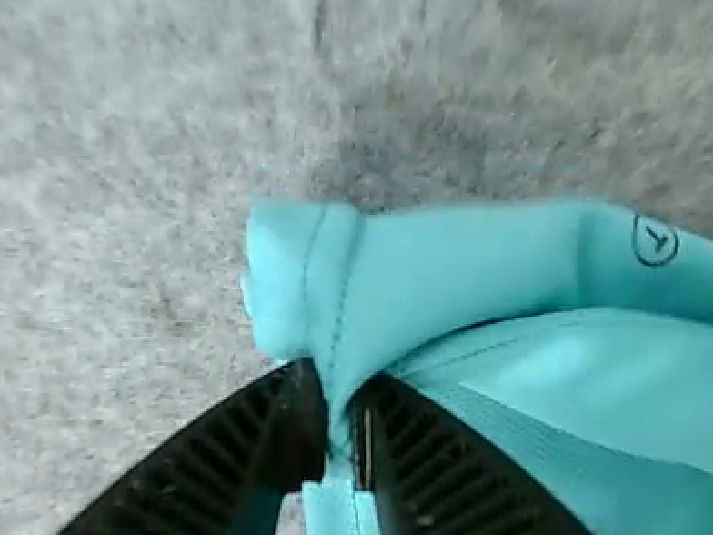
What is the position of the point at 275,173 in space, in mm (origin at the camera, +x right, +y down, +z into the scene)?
(-17, -20, 174)

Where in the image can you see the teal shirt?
[530, 350]

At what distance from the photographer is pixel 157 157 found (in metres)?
0.173

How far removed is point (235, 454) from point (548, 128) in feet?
0.322

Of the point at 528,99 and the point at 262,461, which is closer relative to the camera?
the point at 262,461

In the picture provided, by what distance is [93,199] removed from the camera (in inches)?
6.96

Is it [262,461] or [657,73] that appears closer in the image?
[262,461]

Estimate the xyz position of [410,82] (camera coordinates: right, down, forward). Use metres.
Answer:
(0.011, -0.038, 0.167)

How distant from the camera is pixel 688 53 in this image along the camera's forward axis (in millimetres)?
165

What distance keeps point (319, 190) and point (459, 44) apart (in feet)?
0.136

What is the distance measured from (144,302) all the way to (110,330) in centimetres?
1.1

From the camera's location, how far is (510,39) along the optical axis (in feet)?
0.540

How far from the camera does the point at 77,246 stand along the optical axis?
18.0cm

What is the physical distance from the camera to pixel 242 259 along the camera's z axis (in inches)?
7.11

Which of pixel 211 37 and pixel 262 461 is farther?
pixel 211 37

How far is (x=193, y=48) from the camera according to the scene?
0.544 feet

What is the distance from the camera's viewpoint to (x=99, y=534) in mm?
92

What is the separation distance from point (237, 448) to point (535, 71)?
99mm
